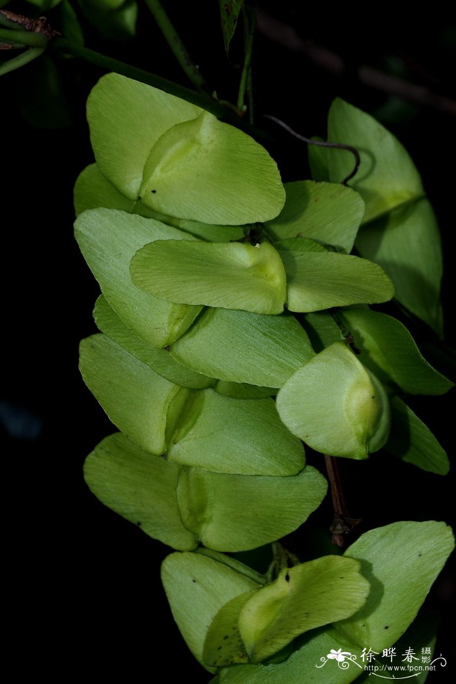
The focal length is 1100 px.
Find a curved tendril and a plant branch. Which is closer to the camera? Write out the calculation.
Curved tendril: pixel (321, 145), depth ≈ 22.5 cm
Plant branch: pixel (142, 77), depth ≈ 18.6 cm
Depths: 18.6 < 22.5
Closer: plant branch
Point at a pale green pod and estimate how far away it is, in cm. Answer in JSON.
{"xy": [335, 405], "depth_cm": 18.2}
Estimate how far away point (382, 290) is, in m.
0.181
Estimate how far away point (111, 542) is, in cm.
27.6
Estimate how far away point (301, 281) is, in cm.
18.3
